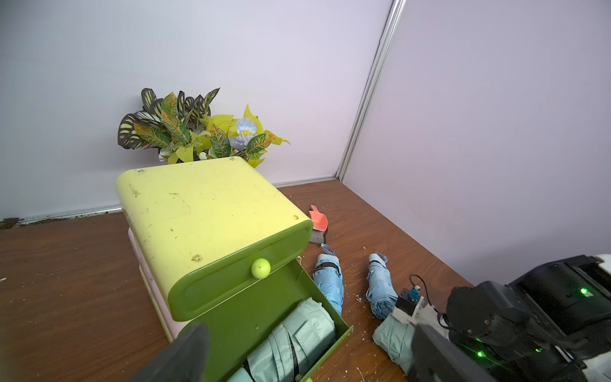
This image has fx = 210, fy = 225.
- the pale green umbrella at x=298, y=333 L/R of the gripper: left
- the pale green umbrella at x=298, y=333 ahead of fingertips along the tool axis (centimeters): 12.7
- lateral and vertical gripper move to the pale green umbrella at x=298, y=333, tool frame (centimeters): 1.1 to the left, then 18.7 down
